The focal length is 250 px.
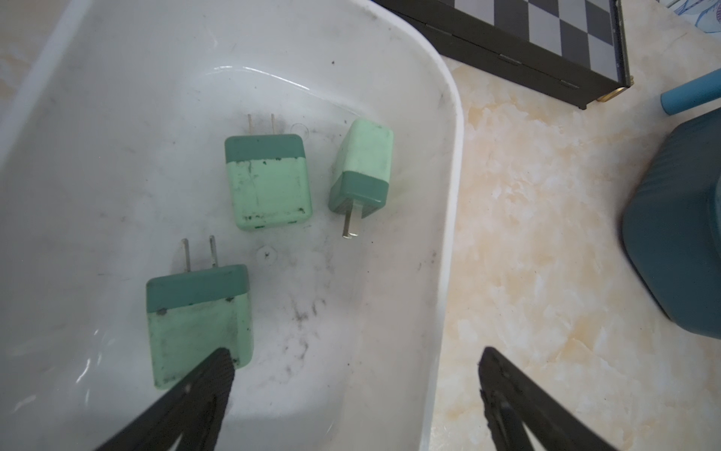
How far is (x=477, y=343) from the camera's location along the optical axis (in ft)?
0.615

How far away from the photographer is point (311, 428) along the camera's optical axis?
0.145 meters

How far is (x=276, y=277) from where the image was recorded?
15.1 cm

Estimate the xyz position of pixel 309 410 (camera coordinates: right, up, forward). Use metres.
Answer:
(-0.028, -0.103, 0.146)

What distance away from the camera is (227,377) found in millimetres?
93

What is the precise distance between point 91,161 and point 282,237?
88 millimetres

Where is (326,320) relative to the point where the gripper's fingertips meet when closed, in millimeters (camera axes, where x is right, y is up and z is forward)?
(-20, -7, 61)

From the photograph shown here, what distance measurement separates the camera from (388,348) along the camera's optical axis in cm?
13.4

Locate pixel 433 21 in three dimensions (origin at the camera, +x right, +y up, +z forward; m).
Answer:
(0.057, 0.141, 0.190)

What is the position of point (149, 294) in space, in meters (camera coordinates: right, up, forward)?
(-0.091, -0.030, 0.110)

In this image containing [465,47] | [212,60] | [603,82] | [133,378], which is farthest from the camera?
[603,82]

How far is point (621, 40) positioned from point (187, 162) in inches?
14.95

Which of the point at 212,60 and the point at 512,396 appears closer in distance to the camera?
the point at 512,396

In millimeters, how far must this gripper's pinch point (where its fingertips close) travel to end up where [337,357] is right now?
67

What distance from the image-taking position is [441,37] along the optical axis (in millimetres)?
202

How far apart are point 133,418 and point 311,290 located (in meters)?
0.100

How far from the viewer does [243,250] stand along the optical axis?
0.147 meters

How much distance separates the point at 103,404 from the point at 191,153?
0.406 feet

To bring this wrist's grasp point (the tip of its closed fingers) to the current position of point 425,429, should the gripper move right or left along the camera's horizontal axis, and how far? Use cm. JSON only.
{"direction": "right", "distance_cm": 2.6}

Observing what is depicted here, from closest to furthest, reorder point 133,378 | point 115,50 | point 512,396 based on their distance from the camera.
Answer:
point 512,396, point 115,50, point 133,378

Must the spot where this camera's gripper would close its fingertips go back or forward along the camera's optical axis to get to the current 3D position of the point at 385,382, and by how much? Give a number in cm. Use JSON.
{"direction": "forward", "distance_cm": 3.4}

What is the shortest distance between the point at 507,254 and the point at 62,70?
0.265m

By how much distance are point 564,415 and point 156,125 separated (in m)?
0.202

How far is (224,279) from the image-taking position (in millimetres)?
120

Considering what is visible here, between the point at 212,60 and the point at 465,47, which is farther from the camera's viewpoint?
the point at 465,47

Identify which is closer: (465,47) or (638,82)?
(465,47)

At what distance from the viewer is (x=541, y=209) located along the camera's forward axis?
0.747ft
